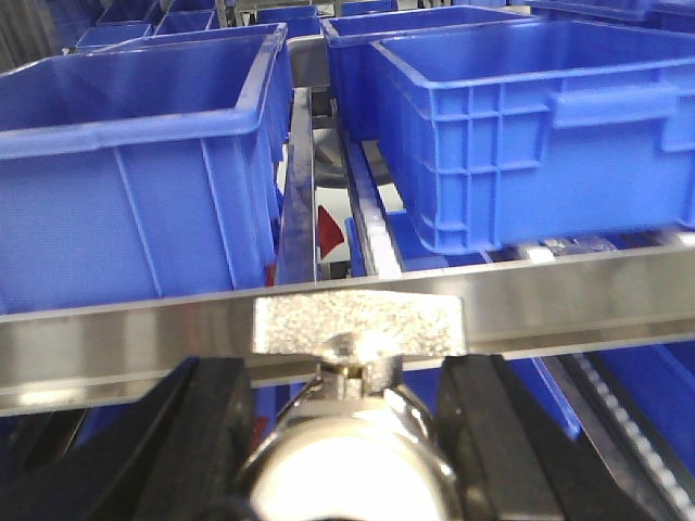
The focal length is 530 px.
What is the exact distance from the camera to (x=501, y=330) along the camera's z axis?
47.0 cm

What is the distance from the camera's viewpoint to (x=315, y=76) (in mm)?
1369

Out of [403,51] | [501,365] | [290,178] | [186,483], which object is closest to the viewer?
[186,483]

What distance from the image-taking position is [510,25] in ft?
2.640

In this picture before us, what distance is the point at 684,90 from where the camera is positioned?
1.402 feet

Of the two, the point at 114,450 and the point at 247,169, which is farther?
the point at 247,169

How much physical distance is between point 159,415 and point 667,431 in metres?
0.969

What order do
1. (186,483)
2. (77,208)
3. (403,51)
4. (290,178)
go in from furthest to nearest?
(403,51) → (290,178) → (77,208) → (186,483)

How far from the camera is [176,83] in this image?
2.622 ft

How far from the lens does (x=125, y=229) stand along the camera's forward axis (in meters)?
0.428

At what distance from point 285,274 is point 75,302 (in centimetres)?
18.0

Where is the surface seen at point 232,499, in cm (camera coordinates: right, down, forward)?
(-1.5, 3.8, 7.9)

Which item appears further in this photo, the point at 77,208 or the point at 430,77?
the point at 430,77

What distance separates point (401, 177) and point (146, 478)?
1.840ft

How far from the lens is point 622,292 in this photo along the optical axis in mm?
458

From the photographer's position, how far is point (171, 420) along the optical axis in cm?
9.5

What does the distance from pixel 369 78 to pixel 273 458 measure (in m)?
0.793

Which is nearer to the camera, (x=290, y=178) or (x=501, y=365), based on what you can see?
(x=501, y=365)

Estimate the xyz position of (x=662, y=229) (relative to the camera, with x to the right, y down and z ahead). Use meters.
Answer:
(0.309, -0.007, 0.509)

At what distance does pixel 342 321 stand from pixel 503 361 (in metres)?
0.035

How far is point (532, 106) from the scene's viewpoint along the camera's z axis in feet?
1.458

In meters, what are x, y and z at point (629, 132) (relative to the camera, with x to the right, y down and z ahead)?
(0.246, -0.087, 0.452)

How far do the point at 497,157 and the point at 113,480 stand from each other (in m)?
0.436
